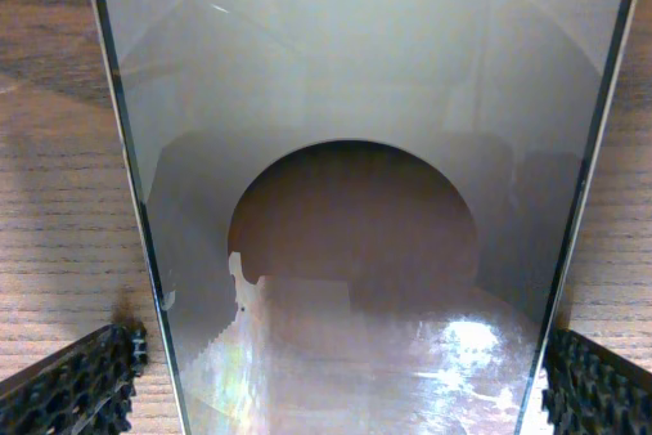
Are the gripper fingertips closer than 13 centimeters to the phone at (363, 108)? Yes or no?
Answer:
Yes.
